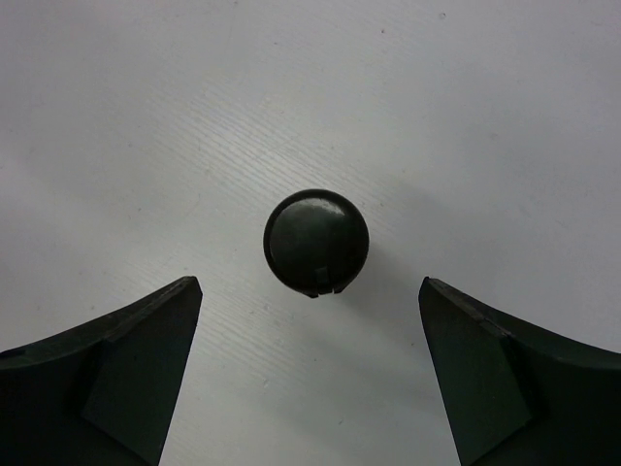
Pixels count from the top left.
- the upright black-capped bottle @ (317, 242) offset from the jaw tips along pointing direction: 0.3 in
